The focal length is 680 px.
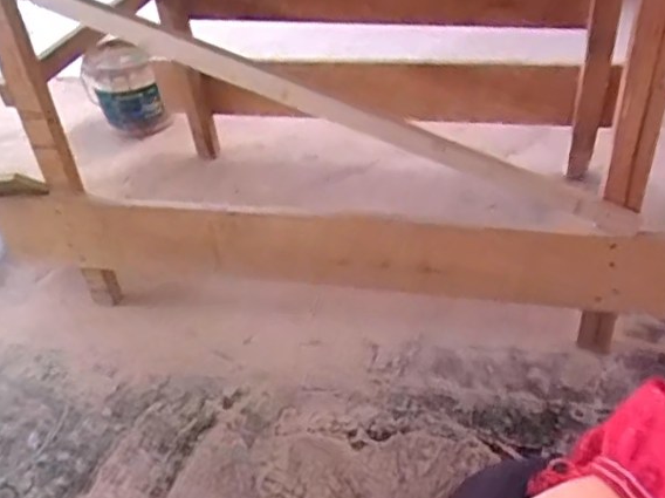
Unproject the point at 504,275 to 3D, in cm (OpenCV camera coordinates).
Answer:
(25.6, 4.0, 100.7)

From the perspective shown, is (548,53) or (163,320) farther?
(548,53)

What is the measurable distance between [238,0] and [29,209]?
59.2cm

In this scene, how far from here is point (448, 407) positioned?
1030 mm

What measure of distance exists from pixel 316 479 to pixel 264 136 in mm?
829

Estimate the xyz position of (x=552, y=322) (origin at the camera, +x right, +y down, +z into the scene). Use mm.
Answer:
(351, 118, 1081)

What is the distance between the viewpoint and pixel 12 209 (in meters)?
1.115

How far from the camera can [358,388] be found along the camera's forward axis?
1066mm

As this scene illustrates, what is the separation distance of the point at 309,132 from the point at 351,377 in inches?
24.16

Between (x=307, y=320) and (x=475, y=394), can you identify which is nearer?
(x=475, y=394)

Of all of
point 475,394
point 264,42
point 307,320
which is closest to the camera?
point 475,394

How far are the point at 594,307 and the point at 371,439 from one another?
0.385m

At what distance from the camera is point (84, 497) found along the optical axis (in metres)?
0.947

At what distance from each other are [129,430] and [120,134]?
2.871 ft

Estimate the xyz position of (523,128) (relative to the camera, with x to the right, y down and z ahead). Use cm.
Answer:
(41.0, -25.8, 144.4)

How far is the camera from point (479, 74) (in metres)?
1.367

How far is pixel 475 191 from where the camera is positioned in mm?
1399

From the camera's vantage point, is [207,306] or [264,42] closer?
[207,306]

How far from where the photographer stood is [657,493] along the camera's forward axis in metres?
0.297

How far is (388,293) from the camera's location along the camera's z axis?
1123 mm

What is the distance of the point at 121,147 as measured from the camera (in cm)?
168.6

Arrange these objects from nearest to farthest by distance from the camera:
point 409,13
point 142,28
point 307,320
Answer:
1. point 142,28
2. point 307,320
3. point 409,13

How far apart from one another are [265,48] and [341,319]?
2.118 ft
